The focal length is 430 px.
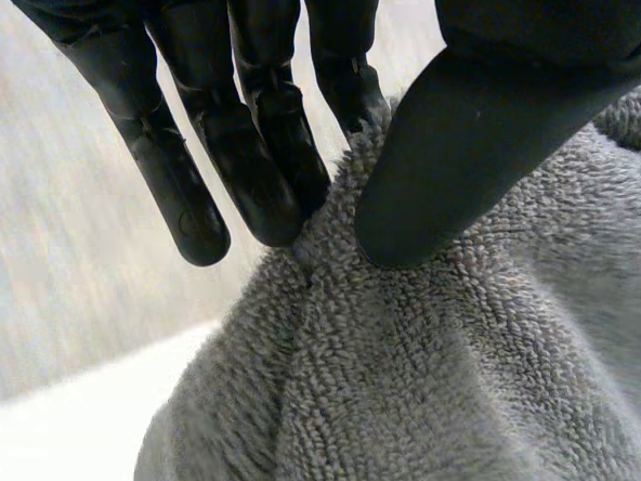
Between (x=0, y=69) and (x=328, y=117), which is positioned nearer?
(x=0, y=69)

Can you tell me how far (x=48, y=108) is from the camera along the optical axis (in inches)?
21.97

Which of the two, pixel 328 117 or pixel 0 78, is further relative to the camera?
pixel 328 117

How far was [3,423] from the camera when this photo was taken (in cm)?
56.5

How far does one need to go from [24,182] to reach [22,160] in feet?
0.091

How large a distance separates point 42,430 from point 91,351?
11.7 centimetres

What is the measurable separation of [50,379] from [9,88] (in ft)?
1.275

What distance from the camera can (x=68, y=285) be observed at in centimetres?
58.6

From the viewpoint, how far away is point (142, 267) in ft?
2.044

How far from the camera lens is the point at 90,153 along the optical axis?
0.583 meters

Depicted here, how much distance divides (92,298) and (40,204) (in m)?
0.143

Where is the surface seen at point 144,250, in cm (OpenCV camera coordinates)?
(-25.7, 1.5, 62.2)

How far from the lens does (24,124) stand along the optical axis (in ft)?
1.802

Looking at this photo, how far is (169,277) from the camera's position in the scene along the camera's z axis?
64.0 centimetres

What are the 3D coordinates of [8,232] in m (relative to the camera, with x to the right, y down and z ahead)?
(-0.406, -0.011, 0.553)

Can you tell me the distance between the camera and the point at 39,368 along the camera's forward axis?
0.580 meters

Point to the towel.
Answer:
(466, 378)
